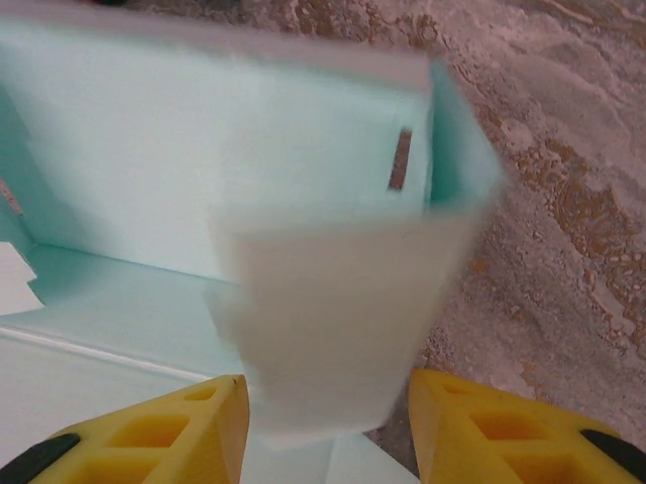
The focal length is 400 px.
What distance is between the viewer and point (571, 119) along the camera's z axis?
0.597 ft

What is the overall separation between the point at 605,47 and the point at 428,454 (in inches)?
8.13

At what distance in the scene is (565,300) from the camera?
6.56 inches

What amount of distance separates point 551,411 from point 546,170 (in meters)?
0.141

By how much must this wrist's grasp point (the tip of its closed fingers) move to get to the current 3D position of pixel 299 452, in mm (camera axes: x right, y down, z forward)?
(-12, 54, 73)

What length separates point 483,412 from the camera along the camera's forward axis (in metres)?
0.070

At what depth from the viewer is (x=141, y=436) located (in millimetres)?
71

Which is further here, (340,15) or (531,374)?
(340,15)

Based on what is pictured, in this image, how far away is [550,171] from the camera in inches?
7.03

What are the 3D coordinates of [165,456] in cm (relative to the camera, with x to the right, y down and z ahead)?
(-2.4, 3.2, 5.9)

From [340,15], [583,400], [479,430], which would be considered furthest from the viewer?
[340,15]

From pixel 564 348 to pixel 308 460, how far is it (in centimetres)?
11.8

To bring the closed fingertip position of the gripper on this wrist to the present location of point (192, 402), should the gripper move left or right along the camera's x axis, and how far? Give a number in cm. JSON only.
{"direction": "left", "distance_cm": 2.7}

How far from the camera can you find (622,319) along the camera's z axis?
0.531 ft

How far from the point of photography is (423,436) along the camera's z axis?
0.269 feet

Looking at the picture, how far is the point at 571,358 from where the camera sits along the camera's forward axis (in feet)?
0.531

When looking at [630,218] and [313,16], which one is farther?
[313,16]

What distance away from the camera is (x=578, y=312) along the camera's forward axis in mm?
165

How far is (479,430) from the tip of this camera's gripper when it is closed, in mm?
36

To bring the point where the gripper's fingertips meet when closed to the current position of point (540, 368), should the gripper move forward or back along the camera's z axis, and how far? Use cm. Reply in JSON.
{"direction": "forward", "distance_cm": 7.0}

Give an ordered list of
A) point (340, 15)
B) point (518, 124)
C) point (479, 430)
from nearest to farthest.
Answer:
point (479, 430), point (518, 124), point (340, 15)

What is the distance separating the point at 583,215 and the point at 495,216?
3.8 centimetres

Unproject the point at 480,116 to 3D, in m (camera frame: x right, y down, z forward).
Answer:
(0.075, -0.061, 0.189)

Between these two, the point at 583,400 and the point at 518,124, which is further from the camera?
the point at 518,124

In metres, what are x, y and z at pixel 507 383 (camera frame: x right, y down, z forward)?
(0.077, 0.059, 0.164)

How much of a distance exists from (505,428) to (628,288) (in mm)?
133
